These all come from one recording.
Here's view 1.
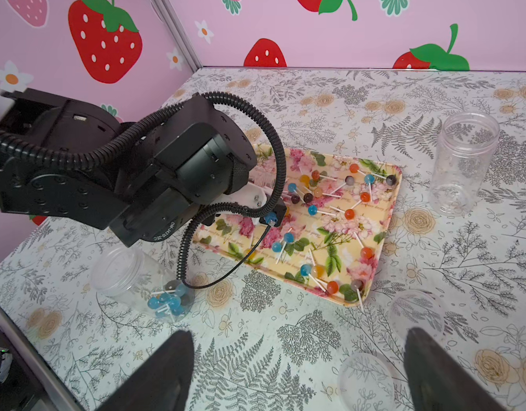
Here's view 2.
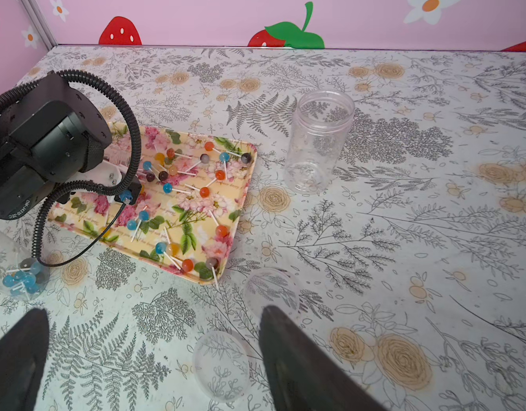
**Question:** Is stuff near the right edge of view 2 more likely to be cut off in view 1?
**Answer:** yes

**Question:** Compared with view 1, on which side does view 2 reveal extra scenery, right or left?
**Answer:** right

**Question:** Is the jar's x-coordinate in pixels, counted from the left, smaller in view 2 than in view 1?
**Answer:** yes

